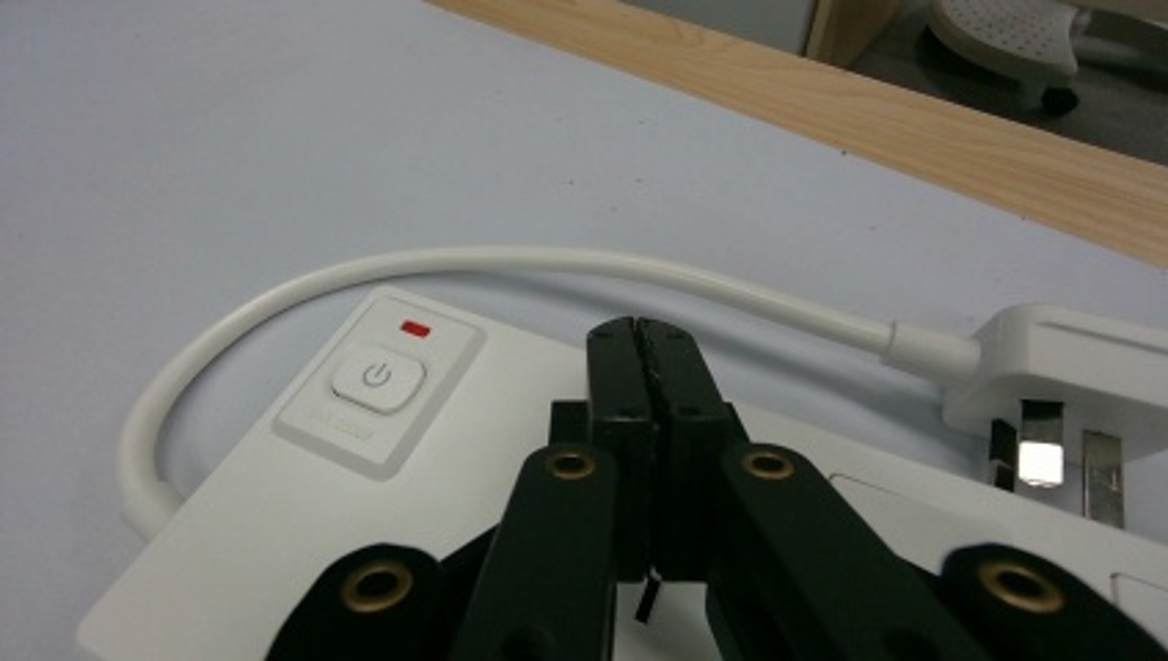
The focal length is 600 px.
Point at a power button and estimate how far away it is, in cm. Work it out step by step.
Location: (378, 378)
Opposite edges: (368, 405), (389, 351)
Apparent span = √((389 - 368)² + (405 - 351)²) = 58 px
True span ≈ 1.2 cm
Distance from the camera = focal length × true span / apparent span = 600 × 1.2 / 58 = 12.4 cm
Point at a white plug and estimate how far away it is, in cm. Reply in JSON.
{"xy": [1075, 359], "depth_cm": 11.1}
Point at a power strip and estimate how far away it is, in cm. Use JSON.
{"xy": [367, 464], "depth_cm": 10.9}
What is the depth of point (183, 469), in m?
0.138
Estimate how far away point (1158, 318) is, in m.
0.159
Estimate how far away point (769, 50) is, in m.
0.298
